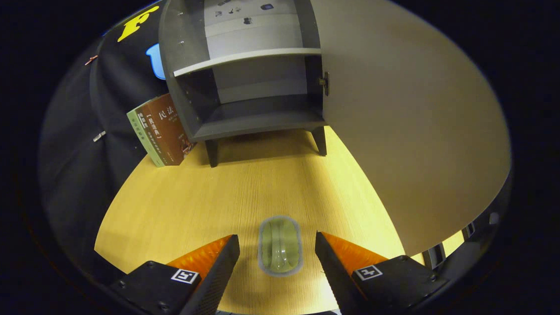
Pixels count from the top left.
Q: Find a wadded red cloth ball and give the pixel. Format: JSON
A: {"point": null}
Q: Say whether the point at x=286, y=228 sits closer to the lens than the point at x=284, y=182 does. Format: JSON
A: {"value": true}
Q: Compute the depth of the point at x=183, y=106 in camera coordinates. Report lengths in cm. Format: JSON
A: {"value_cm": 33.0}
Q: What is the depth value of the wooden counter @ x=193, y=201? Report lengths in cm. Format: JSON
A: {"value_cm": 35.2}
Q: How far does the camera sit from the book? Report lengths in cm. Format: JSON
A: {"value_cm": 39.6}
